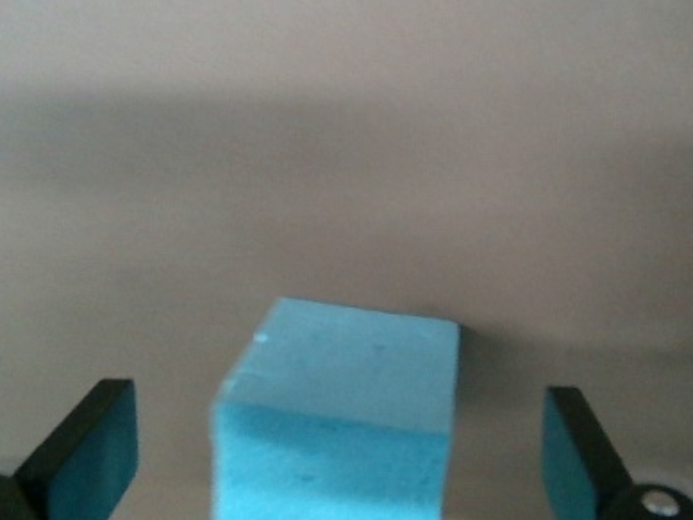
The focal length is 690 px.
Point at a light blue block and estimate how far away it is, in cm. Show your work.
Pixel: (336, 435)
Edge pixels: (211, 437), (448, 452)
Span in the image = sqrt((448 - 211)^2 + (452 - 437)^2) = 237 px
True span ≈ 5.9 cm
Depth = focal length * true span / span in the image = 690 * 5.9 / 237 = 17.2 cm
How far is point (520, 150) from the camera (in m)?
0.205
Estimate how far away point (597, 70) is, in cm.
19.8
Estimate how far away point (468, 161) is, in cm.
20.8
